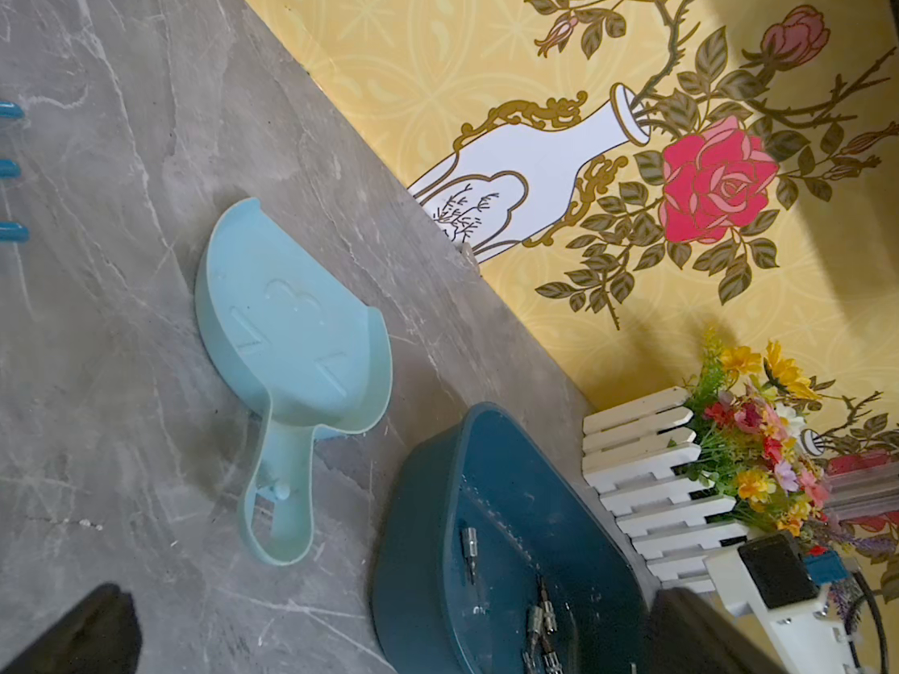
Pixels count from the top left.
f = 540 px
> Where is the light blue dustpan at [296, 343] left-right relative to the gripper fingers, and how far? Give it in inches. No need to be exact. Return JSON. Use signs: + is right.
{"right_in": -2}
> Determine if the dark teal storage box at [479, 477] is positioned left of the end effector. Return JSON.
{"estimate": false}
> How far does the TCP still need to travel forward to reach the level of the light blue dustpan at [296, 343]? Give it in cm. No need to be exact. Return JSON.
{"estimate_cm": 23}
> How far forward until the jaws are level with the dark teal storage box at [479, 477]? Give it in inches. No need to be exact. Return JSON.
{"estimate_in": 10}
